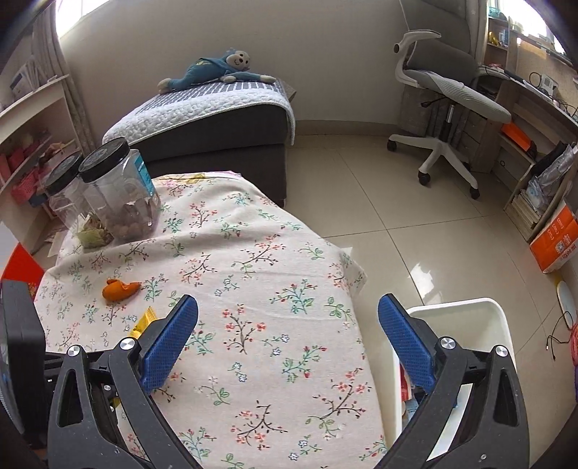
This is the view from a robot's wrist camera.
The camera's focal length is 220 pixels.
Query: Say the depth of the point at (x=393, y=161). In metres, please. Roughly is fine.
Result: 0.98
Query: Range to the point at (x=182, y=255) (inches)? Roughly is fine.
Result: 12
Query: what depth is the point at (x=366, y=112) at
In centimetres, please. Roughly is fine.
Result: 108
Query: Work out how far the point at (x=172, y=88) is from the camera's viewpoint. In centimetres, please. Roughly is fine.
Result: 60
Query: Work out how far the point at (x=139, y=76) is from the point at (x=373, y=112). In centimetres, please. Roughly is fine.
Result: 129
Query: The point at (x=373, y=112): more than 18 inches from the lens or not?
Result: Yes.
